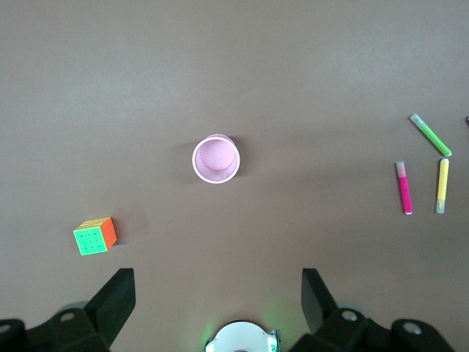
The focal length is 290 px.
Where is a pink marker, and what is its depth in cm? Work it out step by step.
Position in the image: (401, 169)
Opposite edges: (399, 161), (409, 214)
Apparent size = √((409 - 399)² + (214 - 161)²) = 54 px
Actual size ≈ 13.3 cm
Distance = focal length × actual size / apparent size = 290 × 13.3 / 54 = 71.4 cm
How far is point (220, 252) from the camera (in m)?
0.693
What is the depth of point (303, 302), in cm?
14.8
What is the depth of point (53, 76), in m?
0.584
